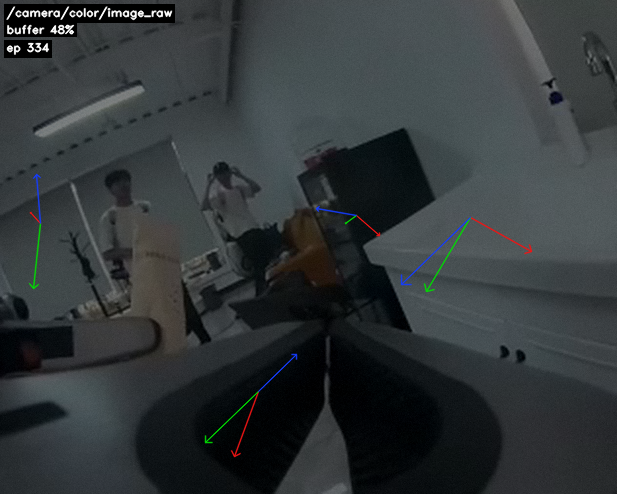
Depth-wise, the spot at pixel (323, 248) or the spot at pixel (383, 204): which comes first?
the spot at pixel (383, 204)
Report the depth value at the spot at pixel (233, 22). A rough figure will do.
2.3m
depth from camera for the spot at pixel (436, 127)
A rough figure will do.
1.0m
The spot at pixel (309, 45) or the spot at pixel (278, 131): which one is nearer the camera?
the spot at pixel (309, 45)
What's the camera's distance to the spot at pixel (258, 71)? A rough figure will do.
2.4m
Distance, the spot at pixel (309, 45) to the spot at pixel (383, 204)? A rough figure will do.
1.1m
